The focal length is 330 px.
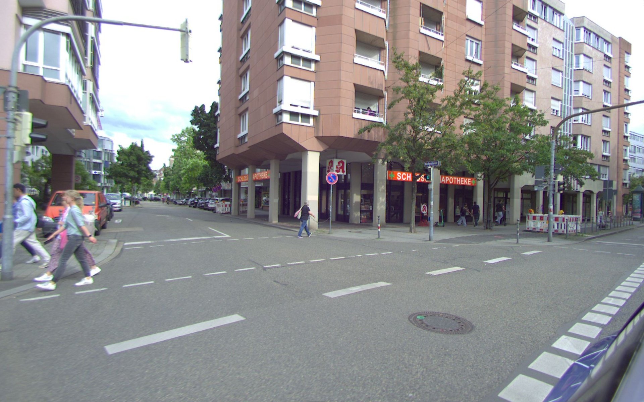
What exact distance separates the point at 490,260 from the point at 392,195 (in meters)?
15.9

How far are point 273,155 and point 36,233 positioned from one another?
52.0ft

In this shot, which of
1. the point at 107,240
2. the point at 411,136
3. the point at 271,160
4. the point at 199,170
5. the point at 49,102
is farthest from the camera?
the point at 199,170

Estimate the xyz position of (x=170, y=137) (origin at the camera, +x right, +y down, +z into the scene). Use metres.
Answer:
(-25.27, -9.83, 57.36)

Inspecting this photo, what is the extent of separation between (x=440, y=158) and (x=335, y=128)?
18.5 ft

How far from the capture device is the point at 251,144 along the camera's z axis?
72.2ft

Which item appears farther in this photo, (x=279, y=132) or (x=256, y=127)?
(x=256, y=127)

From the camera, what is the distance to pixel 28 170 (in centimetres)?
3428

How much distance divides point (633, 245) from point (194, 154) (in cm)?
5804

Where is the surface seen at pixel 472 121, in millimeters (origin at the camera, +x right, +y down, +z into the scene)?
(9984, -4670, 21448)

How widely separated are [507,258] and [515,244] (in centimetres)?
468

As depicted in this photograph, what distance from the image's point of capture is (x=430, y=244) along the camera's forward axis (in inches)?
513

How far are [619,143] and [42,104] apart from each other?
5153cm

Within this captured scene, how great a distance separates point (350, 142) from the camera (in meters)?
18.9

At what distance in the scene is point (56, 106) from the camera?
1346 cm

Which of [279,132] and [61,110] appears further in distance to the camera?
[279,132]

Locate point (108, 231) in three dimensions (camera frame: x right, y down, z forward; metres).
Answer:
(-9.61, 1.52, 15.25)

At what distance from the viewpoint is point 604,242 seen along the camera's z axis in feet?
52.1

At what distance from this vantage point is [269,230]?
17116 mm

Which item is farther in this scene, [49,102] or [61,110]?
[61,110]

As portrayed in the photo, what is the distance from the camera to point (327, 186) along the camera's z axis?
87.1 ft

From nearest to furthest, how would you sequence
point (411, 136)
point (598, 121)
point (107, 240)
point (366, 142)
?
1. point (107, 240)
2. point (411, 136)
3. point (366, 142)
4. point (598, 121)

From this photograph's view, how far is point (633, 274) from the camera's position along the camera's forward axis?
761 centimetres
